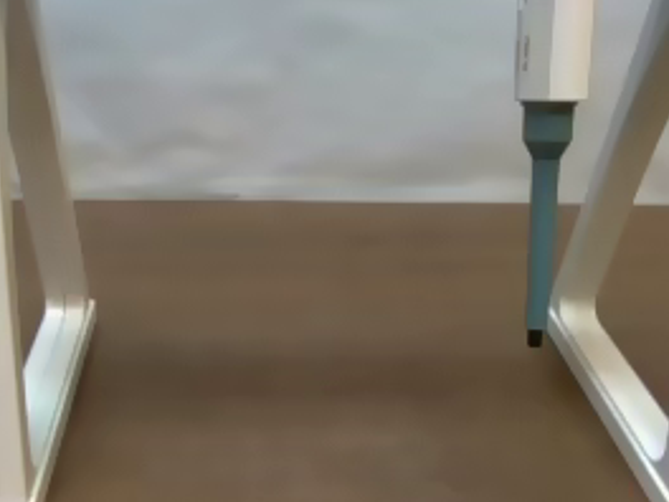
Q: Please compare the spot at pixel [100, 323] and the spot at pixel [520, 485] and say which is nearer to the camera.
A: the spot at pixel [520, 485]
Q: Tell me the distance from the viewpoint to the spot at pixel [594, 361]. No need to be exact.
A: 17 inches
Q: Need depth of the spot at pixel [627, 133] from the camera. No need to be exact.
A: 16 inches
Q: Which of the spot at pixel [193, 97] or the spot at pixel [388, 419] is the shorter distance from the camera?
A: the spot at pixel [388, 419]
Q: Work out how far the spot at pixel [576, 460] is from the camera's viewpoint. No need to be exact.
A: 15 inches
